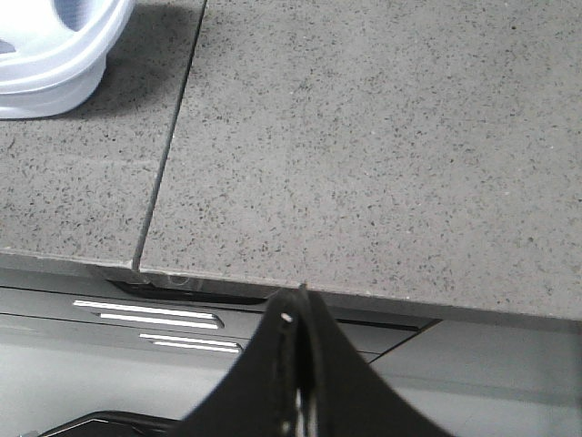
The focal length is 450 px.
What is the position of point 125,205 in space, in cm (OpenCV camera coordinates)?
(-10.2, -0.2, 28.1)

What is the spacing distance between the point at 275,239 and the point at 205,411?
0.669ft

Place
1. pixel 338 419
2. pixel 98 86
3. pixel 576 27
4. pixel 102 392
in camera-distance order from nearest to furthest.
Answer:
pixel 338 419 → pixel 98 86 → pixel 576 27 → pixel 102 392

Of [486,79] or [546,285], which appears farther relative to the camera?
[486,79]

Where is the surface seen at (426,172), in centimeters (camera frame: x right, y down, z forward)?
(9.0, -2.3, 29.0)

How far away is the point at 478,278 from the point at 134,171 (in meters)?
0.222

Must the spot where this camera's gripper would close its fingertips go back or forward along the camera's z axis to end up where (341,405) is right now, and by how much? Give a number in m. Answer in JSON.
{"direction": "back", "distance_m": 0.048}

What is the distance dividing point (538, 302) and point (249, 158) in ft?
0.630

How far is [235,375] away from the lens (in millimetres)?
78

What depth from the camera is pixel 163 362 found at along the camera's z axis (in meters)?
1.056

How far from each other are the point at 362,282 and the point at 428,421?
0.651 feet

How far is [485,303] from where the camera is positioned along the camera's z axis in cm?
25.5

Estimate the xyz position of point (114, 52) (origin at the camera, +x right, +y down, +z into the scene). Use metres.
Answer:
(-0.128, -0.114, 0.332)

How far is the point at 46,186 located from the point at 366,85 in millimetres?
224

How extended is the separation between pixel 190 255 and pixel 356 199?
0.353 feet

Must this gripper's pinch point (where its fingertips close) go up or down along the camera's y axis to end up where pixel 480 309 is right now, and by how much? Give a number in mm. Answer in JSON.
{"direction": "down", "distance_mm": 26}

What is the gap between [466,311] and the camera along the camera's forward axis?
0.262 m

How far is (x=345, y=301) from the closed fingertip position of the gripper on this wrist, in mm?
157

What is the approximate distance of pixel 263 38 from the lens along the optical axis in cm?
33.8

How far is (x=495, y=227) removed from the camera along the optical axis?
0.274 m

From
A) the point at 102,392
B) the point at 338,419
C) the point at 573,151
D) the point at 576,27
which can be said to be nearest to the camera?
the point at 338,419

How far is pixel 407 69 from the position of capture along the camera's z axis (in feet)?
1.069

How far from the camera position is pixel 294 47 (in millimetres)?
334

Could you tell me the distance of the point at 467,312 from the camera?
0.264 m

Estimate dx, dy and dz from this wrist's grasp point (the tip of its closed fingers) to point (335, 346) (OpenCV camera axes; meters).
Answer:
(0.006, -0.005, -0.030)

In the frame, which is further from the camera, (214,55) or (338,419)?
(214,55)

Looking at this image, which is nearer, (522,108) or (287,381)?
(287,381)
